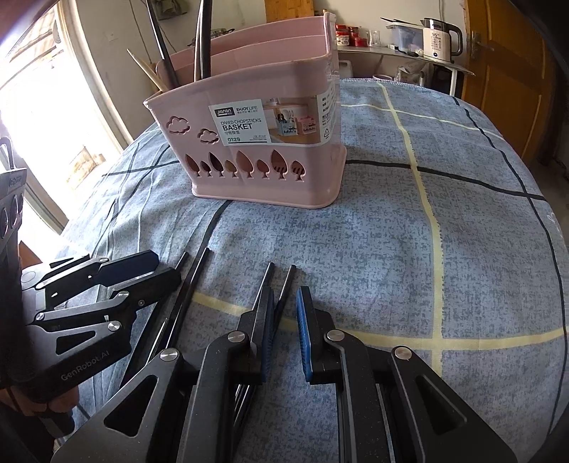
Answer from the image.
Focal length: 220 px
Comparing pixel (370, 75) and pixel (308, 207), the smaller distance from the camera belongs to pixel (308, 207).
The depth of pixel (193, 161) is 18 centimetres.
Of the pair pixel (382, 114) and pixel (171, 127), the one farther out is pixel (382, 114).
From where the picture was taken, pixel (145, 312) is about 14 centimetres away.
